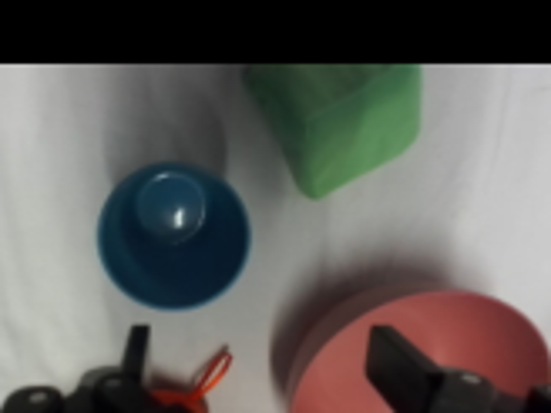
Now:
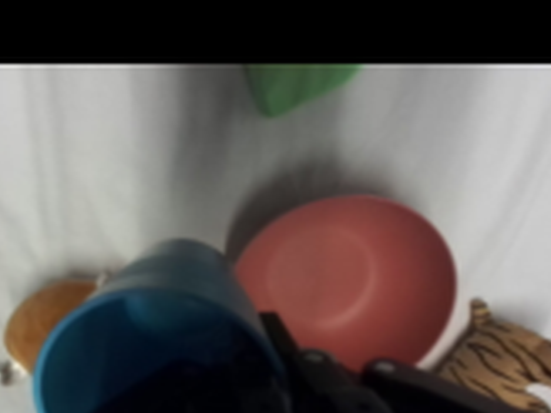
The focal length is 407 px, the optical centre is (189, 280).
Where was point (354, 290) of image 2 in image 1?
hidden
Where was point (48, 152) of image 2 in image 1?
[58, 259]
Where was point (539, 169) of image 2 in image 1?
out of view
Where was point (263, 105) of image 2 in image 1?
[310, 190]
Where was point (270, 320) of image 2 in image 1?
on the gripper
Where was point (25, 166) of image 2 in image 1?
[31, 276]
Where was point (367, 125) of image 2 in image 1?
[424, 196]
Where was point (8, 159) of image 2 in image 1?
[10, 271]
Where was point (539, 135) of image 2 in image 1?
out of view
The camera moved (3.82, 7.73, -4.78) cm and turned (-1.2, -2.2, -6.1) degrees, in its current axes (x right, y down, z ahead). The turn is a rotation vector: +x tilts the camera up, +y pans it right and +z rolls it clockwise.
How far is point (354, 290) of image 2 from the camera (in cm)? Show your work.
In image 1: hidden, so can't triangulate
Depth ≈ 36.9 cm
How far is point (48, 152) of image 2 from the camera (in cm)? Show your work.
In image 1: (58, 259)
Lens distortion: small
Corrected for the turn = (58, 259) rotated by (1.2, 2.2, 6.1) degrees = (78, 238)
Shift in y = 238 - 152 = 86 px
Pixels from centre = 238 - 280 = -42 px
Depth = (focal length · move down - pixels from centre · move ahead) / shift = (407 · 7.73 - (-42) · (-4.78)) / 86 = (3146.11 - 200.76) / 86 = 2945.35 / 86 = 34.2 cm
